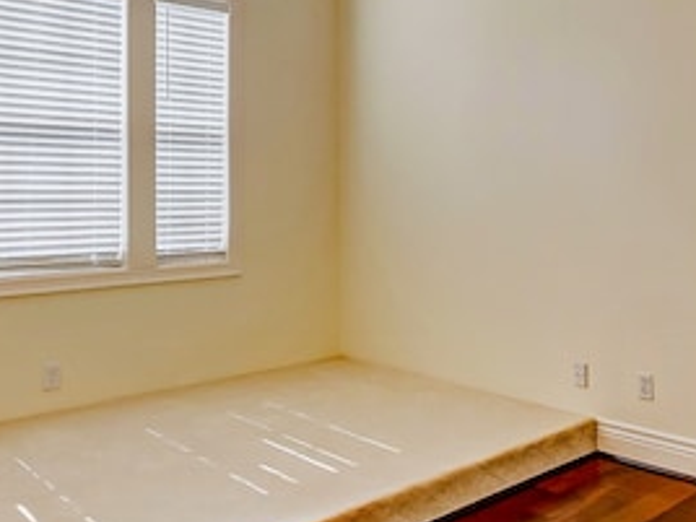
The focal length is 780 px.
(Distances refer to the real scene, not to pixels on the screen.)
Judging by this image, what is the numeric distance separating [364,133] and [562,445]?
2.18 metres

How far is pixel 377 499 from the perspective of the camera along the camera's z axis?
2.91 metres

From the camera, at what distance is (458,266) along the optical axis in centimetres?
437

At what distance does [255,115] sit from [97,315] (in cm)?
144

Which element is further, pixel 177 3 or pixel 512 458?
pixel 177 3

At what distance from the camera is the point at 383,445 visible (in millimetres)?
3463

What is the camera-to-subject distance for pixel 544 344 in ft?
13.1

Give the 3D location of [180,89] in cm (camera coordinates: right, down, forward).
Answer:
(-93, -97, 425)

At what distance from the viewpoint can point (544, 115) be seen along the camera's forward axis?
386 cm

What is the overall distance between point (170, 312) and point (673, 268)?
2.56 m

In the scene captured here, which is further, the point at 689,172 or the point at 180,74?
the point at 180,74

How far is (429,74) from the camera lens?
173 inches

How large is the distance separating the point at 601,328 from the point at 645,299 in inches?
10.5

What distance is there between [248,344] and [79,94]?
1.72 meters

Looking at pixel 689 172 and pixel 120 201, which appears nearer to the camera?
pixel 689 172

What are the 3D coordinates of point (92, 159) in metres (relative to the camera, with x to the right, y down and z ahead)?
(-1.32, -0.54, 4.00)

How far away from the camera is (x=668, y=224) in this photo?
345cm

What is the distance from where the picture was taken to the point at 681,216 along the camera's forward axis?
341 cm

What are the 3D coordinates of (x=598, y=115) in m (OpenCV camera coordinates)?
(1.19, -0.70, 3.64)

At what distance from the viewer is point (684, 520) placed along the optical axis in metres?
3.11

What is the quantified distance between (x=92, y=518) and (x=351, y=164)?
2.75 metres
